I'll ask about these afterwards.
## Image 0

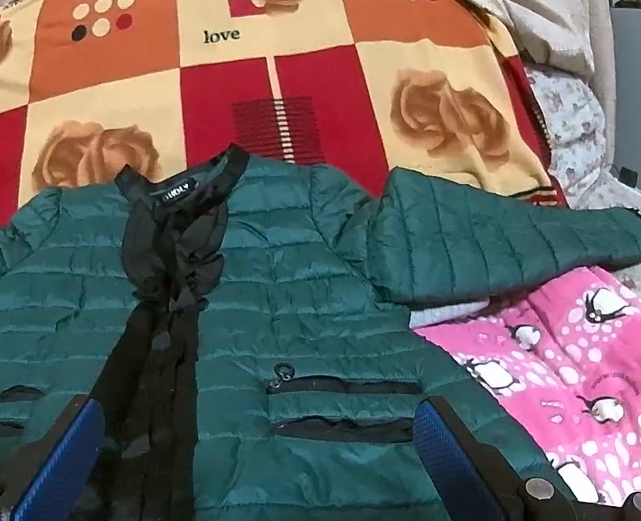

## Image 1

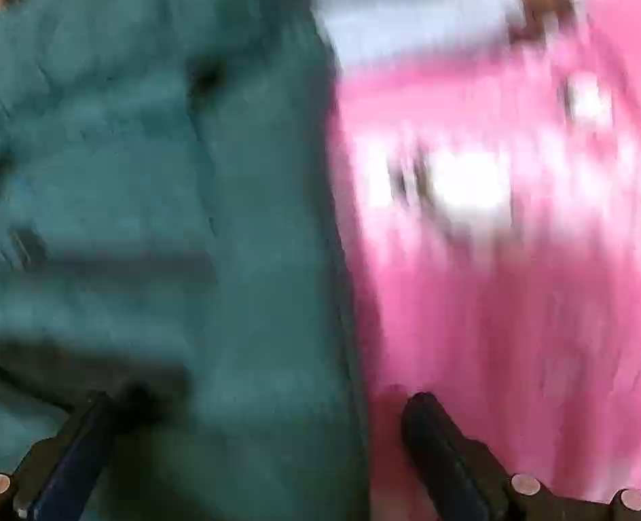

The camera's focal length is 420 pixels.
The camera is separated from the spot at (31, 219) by 14.6 cm.
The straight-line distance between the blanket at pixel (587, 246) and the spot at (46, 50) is 29.4 cm.
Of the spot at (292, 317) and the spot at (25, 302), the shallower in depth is the spot at (292, 317).
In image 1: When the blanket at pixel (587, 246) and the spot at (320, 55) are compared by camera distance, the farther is the spot at (320, 55).
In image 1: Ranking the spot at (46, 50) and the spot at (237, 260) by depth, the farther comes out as the spot at (46, 50).
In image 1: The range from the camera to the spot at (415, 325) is 12.3 cm.
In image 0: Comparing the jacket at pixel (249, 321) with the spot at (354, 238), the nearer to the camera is the jacket at pixel (249, 321).
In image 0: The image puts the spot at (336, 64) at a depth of 57.0 cm.
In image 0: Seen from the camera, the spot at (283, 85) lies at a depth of 56.2 cm.
